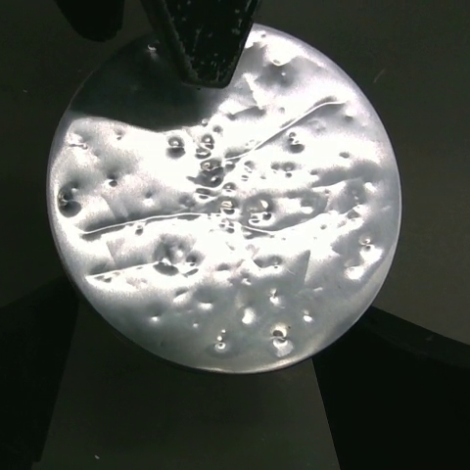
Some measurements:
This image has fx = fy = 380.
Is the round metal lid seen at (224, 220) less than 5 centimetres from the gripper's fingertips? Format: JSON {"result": false}
